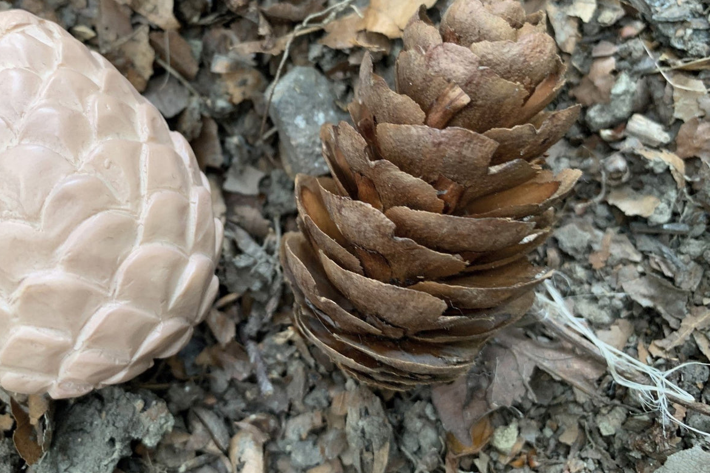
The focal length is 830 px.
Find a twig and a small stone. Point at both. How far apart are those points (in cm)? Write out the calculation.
Twig: pixel (300, 32), depth: about 17.1 cm
Small stone: pixel (303, 119), depth: about 17.1 cm
Gap in the image plane: about 1.8 cm
Depth gap = 17.1 - 17.1 = 0.0 cm
Distance = sqrt(gap in the image plane^2 + depth gap^2) = sqrt(1.8^2 + 0.0^2) = 1.8 cm
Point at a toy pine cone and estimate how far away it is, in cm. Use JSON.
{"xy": [432, 198], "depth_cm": 12.8}
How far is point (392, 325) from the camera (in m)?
0.14
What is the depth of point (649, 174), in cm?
16.2
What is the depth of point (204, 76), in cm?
17.9
